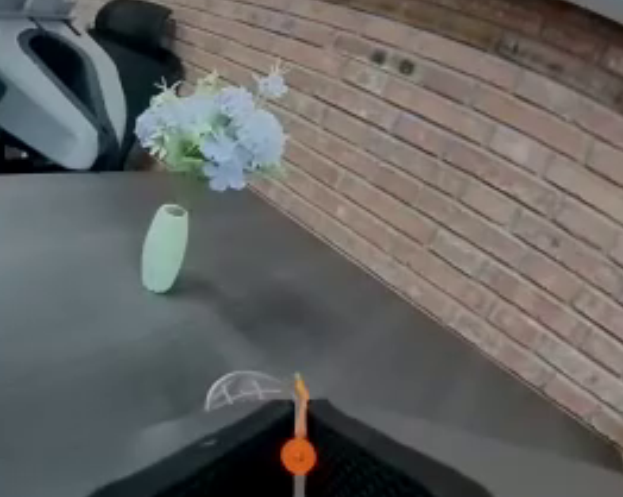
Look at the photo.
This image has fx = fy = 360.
What's the depth to point (129, 431) (millimeters)? Answer in JSON.
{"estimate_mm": 314}
What is the distance between the camera and point (162, 22) (millimeters)? Answer in JSON.
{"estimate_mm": 1008}
Distance from the pale green vase at (162, 250) to point (462, 174) (millimeters)? Answer in JSON.
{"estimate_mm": 570}
